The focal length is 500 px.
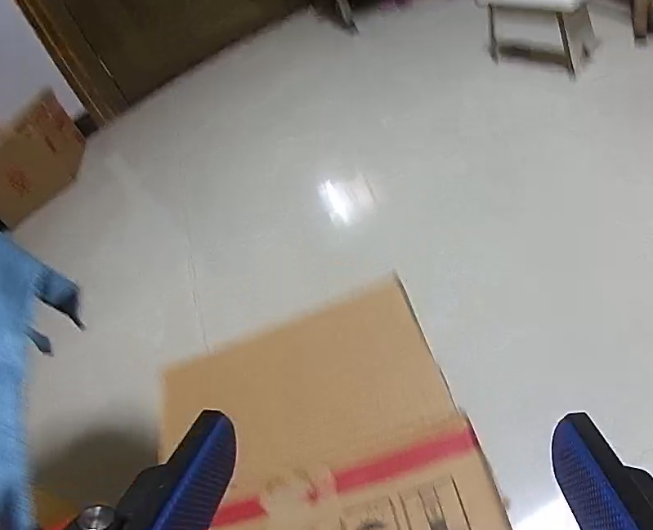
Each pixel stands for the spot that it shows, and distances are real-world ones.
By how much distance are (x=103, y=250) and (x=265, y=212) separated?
63.5 cm

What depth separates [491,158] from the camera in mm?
1126

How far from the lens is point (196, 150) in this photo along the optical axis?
1738 millimetres

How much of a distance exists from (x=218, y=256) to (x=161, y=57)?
1.557m

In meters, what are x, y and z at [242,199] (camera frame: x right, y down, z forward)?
(-0.240, -0.184, 1.411)

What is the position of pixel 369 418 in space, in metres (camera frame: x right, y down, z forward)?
(0.029, 0.106, 0.336)

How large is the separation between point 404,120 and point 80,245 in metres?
1.187

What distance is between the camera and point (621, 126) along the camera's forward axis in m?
1.028

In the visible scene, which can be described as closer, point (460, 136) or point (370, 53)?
point (460, 136)

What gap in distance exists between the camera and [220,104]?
6.391ft

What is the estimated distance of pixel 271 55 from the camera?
2097mm

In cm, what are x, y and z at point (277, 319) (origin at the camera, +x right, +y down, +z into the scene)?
(-10.4, 11.4, 105.5)

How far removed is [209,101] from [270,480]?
75.78 inches

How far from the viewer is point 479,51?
1.471m

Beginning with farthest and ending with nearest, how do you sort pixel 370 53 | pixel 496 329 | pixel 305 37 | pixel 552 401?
1. pixel 305 37
2. pixel 370 53
3. pixel 496 329
4. pixel 552 401

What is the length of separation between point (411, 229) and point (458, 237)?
112mm

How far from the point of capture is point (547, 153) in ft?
3.494

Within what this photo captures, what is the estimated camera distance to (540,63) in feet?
4.296

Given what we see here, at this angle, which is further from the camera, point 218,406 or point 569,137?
point 569,137

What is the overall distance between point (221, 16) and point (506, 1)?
1.573 meters

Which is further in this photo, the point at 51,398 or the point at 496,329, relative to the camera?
the point at 51,398

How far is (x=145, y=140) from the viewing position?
2035 millimetres

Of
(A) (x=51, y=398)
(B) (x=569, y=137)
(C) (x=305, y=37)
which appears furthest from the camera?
(C) (x=305, y=37)
